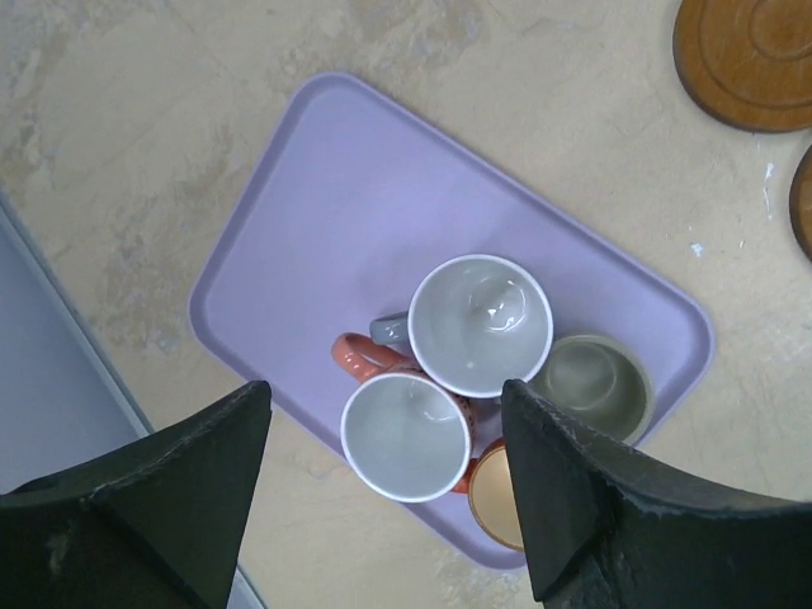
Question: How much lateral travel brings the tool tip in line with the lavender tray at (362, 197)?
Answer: 0.9 inches to the left

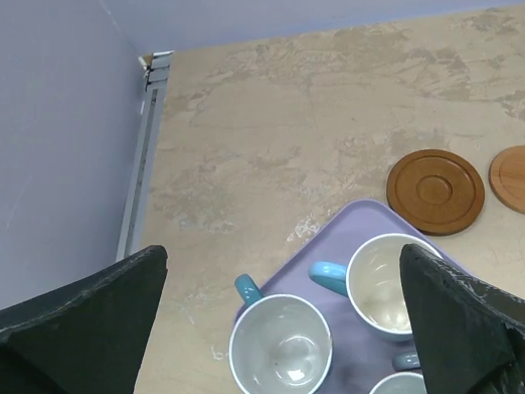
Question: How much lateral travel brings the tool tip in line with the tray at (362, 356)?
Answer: 2.6 inches to the right

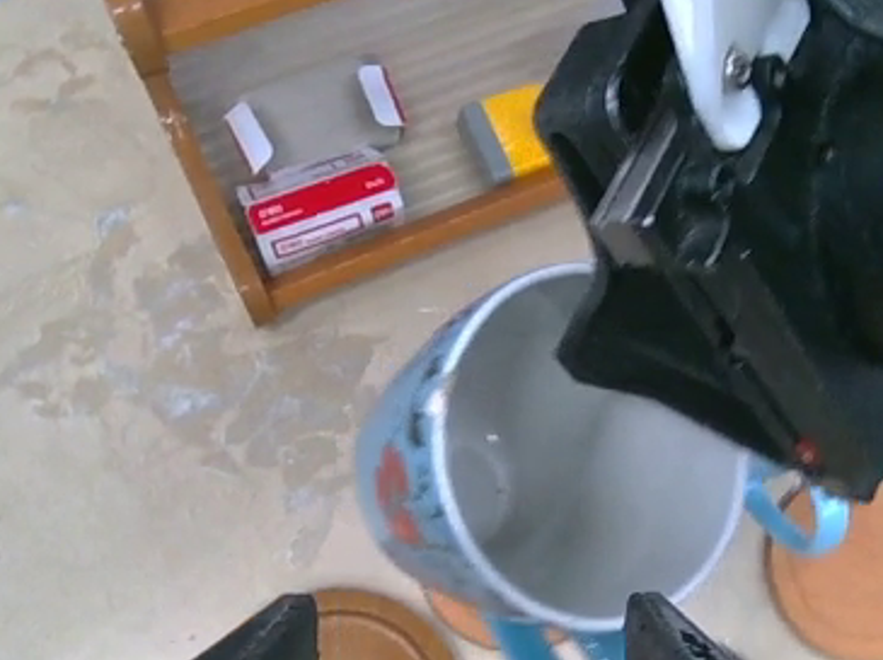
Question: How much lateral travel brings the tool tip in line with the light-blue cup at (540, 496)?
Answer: 0.5 inches to the right

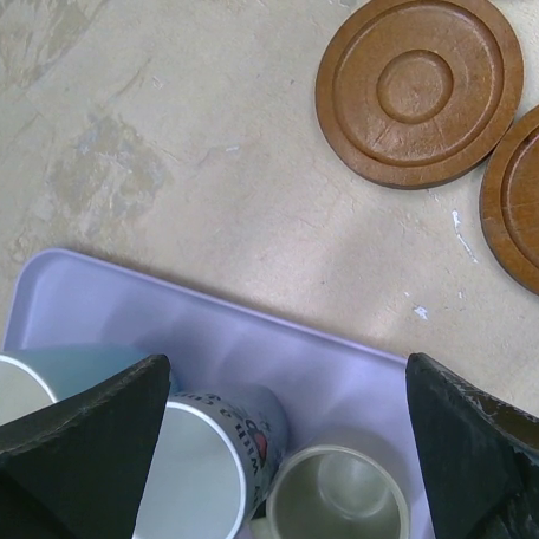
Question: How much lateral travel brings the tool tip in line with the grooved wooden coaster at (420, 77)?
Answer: 2.7 inches to the right

